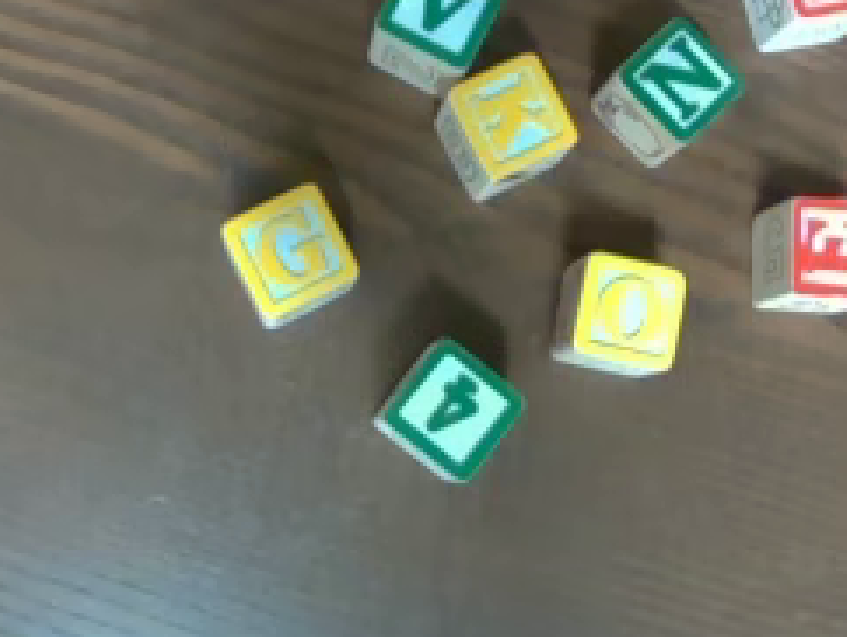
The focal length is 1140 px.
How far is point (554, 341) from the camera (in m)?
0.35
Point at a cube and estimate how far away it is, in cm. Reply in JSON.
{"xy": [292, 253], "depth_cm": 32.0}
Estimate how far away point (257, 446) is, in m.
0.34
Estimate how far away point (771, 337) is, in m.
0.36
